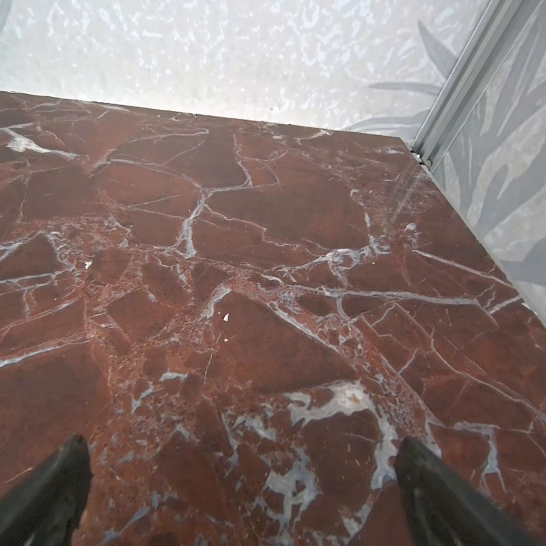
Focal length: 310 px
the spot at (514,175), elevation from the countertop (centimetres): 2.2
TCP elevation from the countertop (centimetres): 6.8
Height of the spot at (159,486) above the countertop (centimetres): 0.0
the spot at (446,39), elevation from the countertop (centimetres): 10.0
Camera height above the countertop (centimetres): 17.1
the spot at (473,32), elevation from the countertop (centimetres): 11.0
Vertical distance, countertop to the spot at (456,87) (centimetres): 6.1
